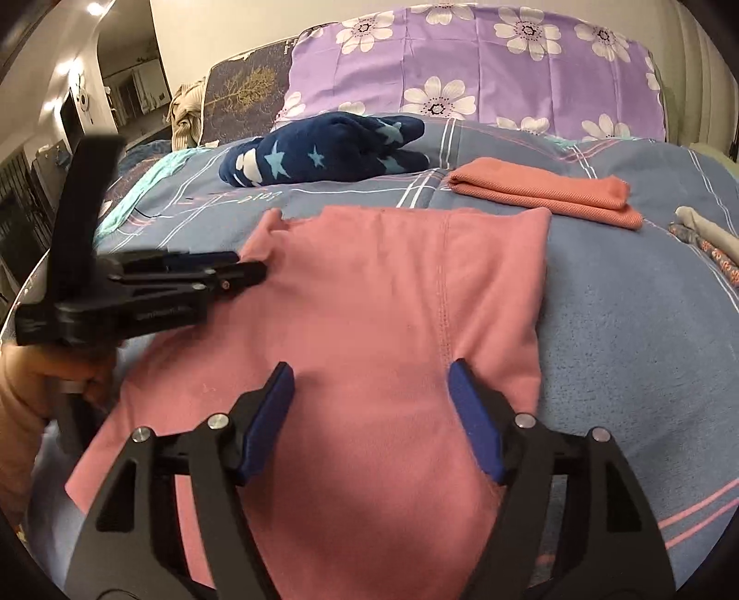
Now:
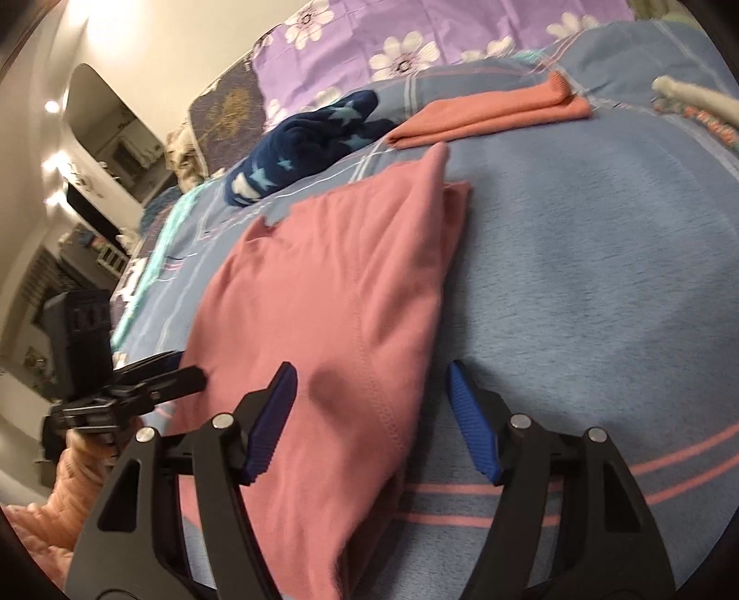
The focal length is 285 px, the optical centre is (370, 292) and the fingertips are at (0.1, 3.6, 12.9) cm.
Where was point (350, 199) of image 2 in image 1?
[416, 228]
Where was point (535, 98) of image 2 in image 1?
[599, 196]
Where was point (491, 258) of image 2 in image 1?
[568, 342]
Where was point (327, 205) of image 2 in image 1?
[382, 223]
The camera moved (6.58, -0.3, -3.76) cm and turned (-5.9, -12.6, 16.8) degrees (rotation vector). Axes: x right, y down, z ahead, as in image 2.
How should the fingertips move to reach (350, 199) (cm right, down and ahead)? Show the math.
In image 1: (416, 228)
Lens distortion: small
With the camera's turn undone = (416, 228) rotated by (5.9, 12.6, -16.8) degrees = (458, 171)
Parallax in x = 458 − 350 = 108 px
Pixels from centre = 458 − 370 = 88 px
Depth = (focal length × move right − pixels from centre × move ahead) ÷ parallax = (285 × 6.58 − 88 × (-3.76)) ÷ 108 = (1875.3 − (-330.88)) ÷ 108 = 2206.18 ÷ 108 = 20.4 cm
Right of the camera ≈ -1.5 cm
Down from the camera ≈ -7.0 cm
From the fingertips = (right, down, depth) − fingertips = (-1.5, -7.0, 20.4) − (0.1, 3.6, 12.9) = (-1.6, -10.6, 7.5) cm
Between the fingers? no
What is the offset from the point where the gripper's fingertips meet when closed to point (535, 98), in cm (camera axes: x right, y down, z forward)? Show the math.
In image 1: (599, 196)
Lens distortion: too large to triangulate
Estimated depth ≈ 16.1 cm
Right of the camera ≈ 13.4 cm
Down from the camera ≈ -15.9 cm
From the fingertips = (right, down, depth) − fingertips = (13.4, -15.9, 16.1) − (0.1, 3.6, 12.9) = (13.3, -19.5, 3.2) cm
Between the fingers? no
